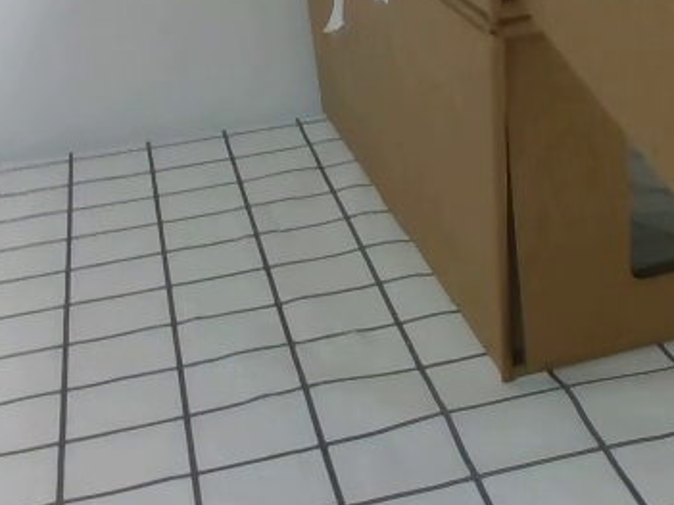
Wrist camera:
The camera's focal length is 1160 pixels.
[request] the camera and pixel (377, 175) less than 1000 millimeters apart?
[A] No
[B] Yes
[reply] B
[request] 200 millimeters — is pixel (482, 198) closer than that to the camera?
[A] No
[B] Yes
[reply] A
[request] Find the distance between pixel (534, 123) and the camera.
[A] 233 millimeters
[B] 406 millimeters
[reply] B
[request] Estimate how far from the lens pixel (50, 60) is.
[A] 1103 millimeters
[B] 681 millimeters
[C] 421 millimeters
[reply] B
